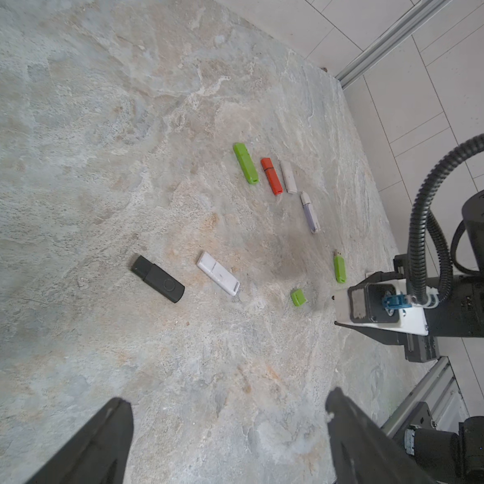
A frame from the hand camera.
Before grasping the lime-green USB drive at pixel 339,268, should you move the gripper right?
yep

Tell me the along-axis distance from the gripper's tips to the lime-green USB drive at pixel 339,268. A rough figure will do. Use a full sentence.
In the gripper's forward direction, the gap from the tips to the lime-green USB drive at pixel 339,268 measures 33 centimeters.

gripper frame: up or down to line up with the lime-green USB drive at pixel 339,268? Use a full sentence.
To aim directly at the lime-green USB drive at pixel 339,268, the end effector must shift, in its own frame, down.

